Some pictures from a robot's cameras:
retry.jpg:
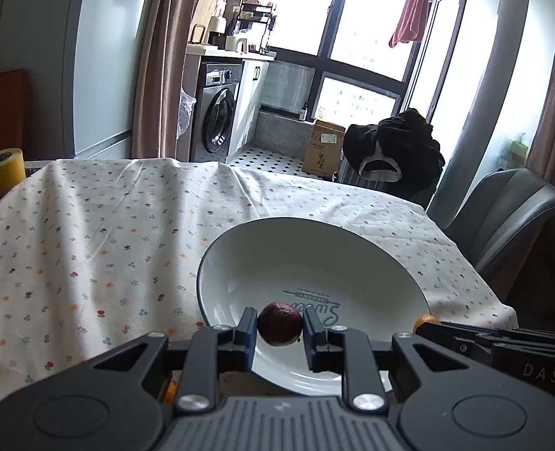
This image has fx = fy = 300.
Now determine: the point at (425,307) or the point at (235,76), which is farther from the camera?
The point at (235,76).
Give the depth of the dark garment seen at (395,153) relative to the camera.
About 112.8 cm.
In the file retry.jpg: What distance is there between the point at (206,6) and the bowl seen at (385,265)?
About 165.7 cm.
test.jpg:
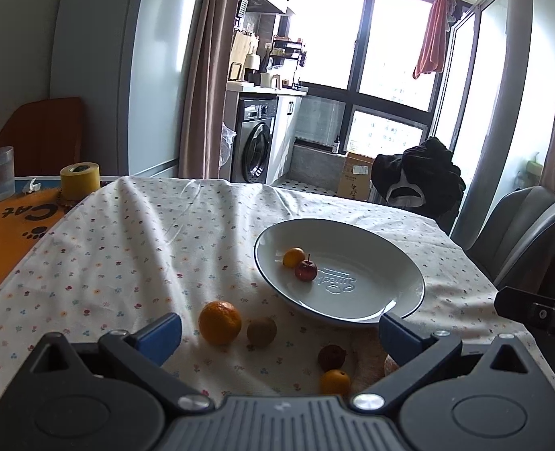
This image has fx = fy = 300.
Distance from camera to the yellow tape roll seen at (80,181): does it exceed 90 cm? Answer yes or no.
No.
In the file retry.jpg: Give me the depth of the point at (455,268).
About 38.5 cm.
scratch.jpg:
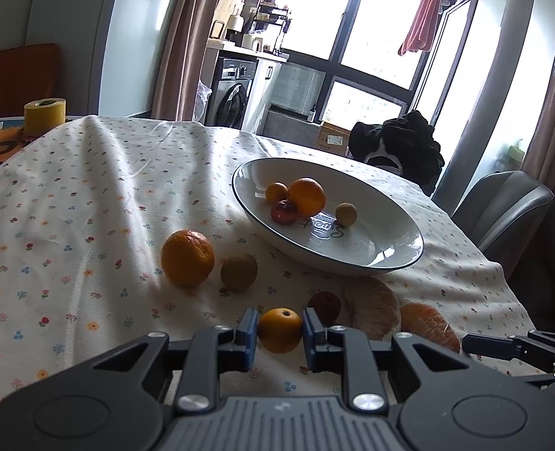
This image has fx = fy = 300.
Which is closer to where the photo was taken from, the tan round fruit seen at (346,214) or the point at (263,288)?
The point at (263,288).
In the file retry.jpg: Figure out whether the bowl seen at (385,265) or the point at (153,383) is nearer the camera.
The point at (153,383).
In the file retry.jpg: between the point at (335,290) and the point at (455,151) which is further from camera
The point at (455,151).
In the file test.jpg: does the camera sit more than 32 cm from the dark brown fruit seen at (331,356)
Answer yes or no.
No.
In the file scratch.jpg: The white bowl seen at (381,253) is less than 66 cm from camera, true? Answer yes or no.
Yes.
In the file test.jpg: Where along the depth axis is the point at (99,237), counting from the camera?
About 36.0 cm.
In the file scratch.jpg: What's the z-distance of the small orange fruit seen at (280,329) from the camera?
About 12.2 cm.
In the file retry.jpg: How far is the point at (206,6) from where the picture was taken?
About 127.3 cm.
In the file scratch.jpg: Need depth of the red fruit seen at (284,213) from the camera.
About 28.9 cm.
